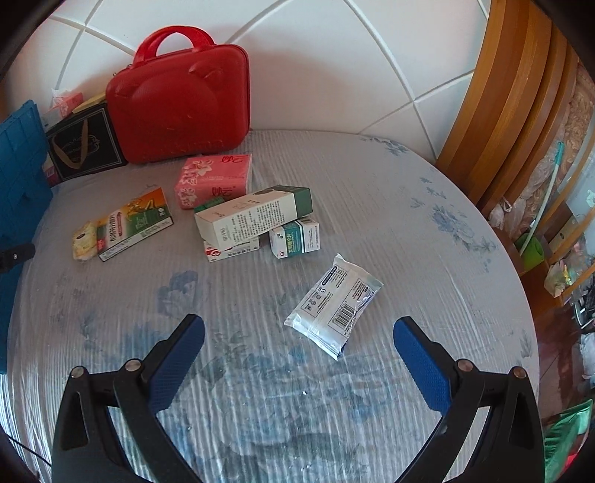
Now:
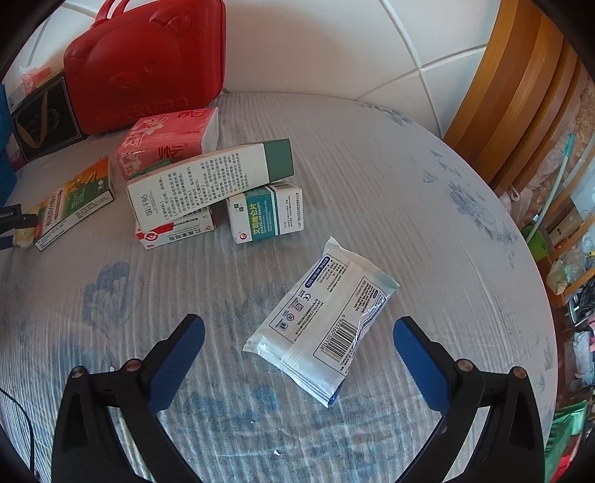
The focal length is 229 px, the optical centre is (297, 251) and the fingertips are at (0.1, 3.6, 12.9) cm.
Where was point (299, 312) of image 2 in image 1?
[319, 299]
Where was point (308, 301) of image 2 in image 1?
[324, 293]
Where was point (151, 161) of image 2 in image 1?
[206, 196]
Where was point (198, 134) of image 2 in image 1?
[243, 179]
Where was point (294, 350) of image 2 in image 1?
[316, 323]
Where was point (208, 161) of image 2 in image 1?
[261, 206]
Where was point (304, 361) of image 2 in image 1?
[322, 329]
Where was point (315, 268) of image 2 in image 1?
[328, 273]
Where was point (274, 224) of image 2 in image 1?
[301, 246]
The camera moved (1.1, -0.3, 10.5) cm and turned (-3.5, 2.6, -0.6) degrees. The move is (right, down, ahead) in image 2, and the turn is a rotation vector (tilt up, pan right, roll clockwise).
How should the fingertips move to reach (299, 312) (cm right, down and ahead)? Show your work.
In image 1: (319, 299)
Lens distortion: small
With the camera's turn undone = (319, 299) rotated by (3.5, -2.6, 0.6) degrees = (308, 285)
Parallax in y = 285 - 312 = -27 px
Pixels from centre = 285 - 251 = 34 px
Depth = (focal length * move down - pixels from centre * move ahead) / parallax = (229 * (-0.3) - 34 * 10.5) / (-27) = (-68.7 - 357) / (-27) = -425.7 / (-27) = 15.8 cm
Right of the camera = (x - centre x) * depth / focal length = (299 - 297) * 15.8 / 229 = 0.1 cm
Down from the camera = (y - centre y) * depth / focal length = (312 - 251) * 15.8 / 229 = 4.2 cm
Offset = (right, down, depth) - fingertips = (0.1, 4.2, 15.8) - (0.1, 3.6, 12.9) = (0.0, 0.6, 2.9) cm
If I closed now, would that point be between the fingertips? no
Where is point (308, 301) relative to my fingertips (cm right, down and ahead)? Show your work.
In image 1: (324, 293)
Lens distortion: small
With the camera's turn undone = (324, 293) rotated by (3.5, -2.6, 0.6) degrees = (313, 279)
Parallax in y = 279 - 301 = -22 px
Pixels from centre = 279 - 251 = 28 px
Depth = (focal length * move down - pixels from centre * move ahead) / parallax = (229 * (-0.3) - 28 * 10.5) / (-22) = (-68.7 - 294) / (-22) = -362.7 / (-22) = 16.5 cm
Right of the camera = (x - centre x) * depth / focal length = (308 - 297) * 16.5 / 229 = 0.8 cm
Down from the camera = (y - centre y) * depth / focal length = (301 - 251) * 16.5 / 229 = 3.6 cm
Offset = (right, down, depth) - fingertips = (0.8, 3.6, 16.5) - (0.1, 3.6, 12.9) = (0.7, 0.0, 3.6) cm
If I closed now, would that point be between the fingertips? no
